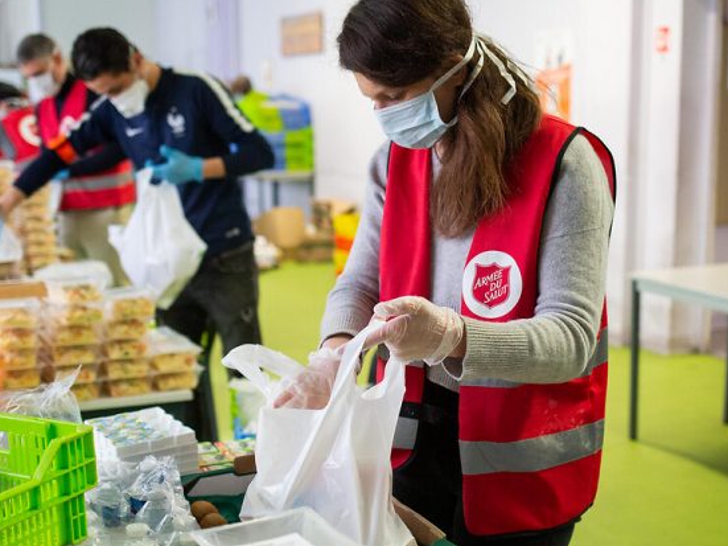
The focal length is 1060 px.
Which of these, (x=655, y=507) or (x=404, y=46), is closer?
(x=404, y=46)

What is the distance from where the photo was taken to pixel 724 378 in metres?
5.57

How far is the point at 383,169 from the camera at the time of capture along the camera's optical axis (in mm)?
1860

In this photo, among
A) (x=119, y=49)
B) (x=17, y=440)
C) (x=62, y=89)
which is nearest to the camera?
(x=17, y=440)

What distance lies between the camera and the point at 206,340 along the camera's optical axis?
403 cm

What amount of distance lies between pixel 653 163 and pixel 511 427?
4859 mm

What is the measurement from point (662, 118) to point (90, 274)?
12.3 ft

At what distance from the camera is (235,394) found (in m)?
3.67

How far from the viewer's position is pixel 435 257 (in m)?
1.73

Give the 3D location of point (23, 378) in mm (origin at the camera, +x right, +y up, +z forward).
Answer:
(-939, -292, 2938)

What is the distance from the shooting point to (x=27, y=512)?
1.36 m

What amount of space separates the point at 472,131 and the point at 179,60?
577 inches

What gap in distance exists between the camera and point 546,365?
1.51m

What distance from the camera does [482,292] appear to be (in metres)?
1.63

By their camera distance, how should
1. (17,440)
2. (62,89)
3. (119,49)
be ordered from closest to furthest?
(17,440) → (119,49) → (62,89)

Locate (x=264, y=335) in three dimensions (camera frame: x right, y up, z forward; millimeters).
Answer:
(-645, -406, 6905)

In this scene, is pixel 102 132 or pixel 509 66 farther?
pixel 102 132

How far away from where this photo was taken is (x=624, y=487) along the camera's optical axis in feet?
13.6

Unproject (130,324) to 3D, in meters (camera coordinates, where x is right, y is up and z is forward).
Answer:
(-0.67, -0.15, 3.05)

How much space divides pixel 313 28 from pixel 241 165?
7204mm

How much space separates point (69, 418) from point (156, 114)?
1.95 m

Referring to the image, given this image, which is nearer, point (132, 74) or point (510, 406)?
point (510, 406)

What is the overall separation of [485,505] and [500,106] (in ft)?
2.04
